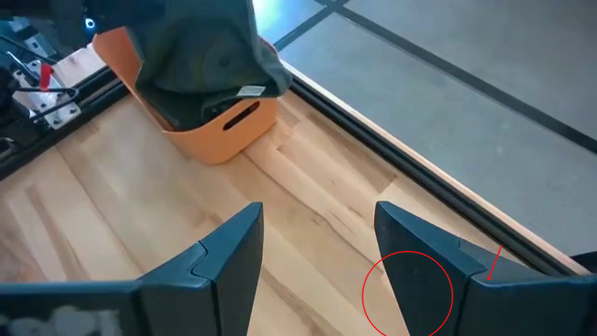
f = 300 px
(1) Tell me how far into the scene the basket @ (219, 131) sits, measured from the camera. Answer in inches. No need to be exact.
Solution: 16 inches
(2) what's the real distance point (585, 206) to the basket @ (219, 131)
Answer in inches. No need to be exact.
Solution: 65 inches
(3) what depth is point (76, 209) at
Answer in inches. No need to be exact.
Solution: 18 inches
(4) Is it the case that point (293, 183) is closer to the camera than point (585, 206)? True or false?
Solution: true
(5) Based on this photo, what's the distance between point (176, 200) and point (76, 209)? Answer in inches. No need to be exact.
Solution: 6 inches
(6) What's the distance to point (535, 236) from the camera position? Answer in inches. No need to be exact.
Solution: 15 inches
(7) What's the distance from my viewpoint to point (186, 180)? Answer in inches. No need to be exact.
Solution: 18 inches
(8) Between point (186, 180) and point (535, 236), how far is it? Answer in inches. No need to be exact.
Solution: 19 inches
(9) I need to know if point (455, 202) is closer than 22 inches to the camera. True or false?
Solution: true
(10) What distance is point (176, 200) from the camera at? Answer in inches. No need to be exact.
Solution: 18 inches
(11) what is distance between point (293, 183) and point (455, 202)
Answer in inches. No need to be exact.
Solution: 9 inches
